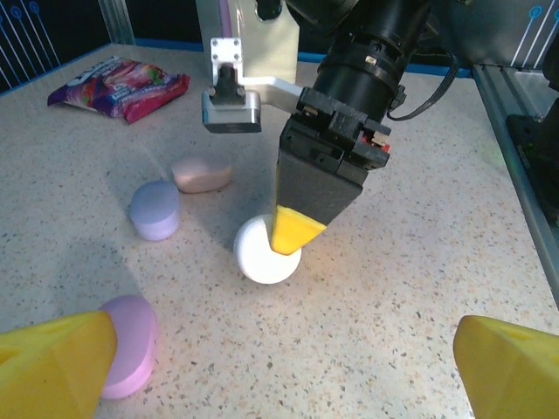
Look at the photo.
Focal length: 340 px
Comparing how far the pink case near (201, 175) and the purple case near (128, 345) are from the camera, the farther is the pink case.
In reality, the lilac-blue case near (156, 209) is 4 cm wide.
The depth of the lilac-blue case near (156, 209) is 29 cm.
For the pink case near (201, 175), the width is 4 cm.
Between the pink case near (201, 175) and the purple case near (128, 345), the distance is 17 cm.
